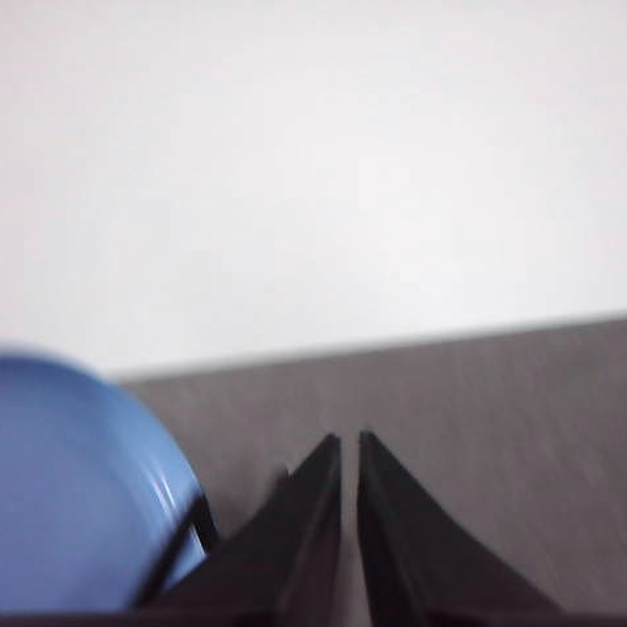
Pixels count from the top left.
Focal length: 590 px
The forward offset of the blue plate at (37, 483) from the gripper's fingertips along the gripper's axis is 17.2 cm.
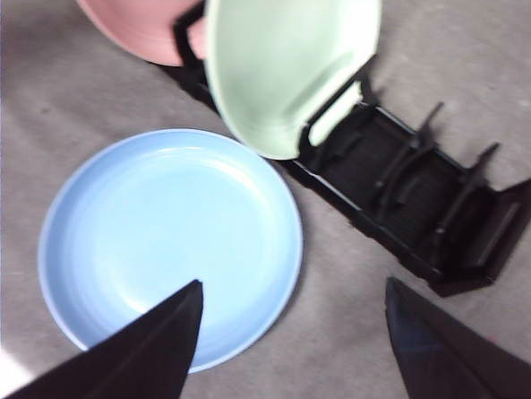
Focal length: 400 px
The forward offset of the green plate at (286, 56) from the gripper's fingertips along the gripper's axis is 26.9 cm.
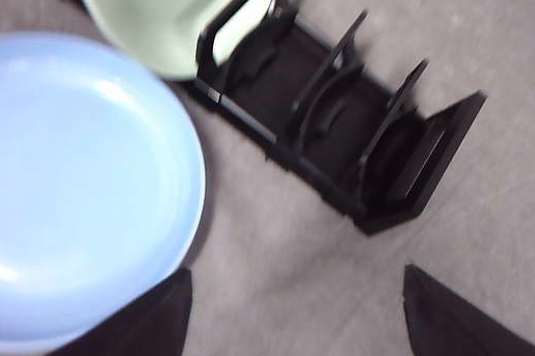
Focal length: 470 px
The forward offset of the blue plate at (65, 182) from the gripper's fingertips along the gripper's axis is 19.0 cm.
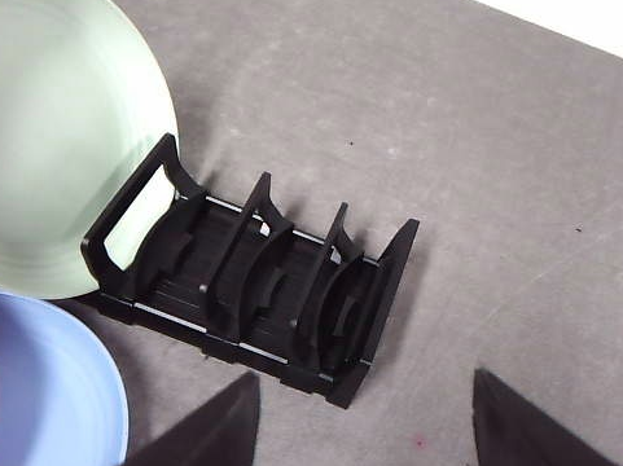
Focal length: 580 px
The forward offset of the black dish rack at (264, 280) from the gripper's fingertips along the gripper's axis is 29.0 cm.
